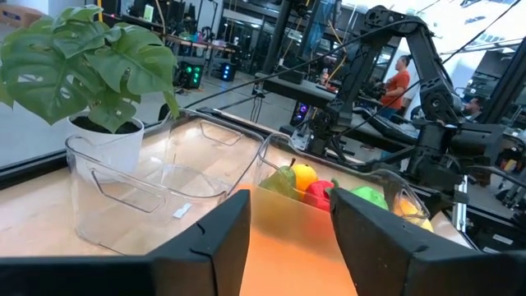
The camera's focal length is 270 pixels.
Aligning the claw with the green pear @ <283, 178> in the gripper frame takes 15 millimetres to the right and 112 millimetres down.
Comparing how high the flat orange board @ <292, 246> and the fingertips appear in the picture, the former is lower.
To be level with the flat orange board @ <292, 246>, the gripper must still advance 212 millimetres.
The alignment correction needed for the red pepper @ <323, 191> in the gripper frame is 76 millimetres to the right and 136 millimetres down.
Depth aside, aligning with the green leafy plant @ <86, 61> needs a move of 200 millimetres to the left and 49 millimetres up.
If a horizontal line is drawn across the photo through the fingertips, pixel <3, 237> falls below it.
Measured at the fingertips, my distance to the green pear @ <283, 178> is 274 millimetres.
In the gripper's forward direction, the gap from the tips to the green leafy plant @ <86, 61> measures 197 millimetres.
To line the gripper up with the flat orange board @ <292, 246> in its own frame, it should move 29 millimetres to the right and 201 millimetres down.
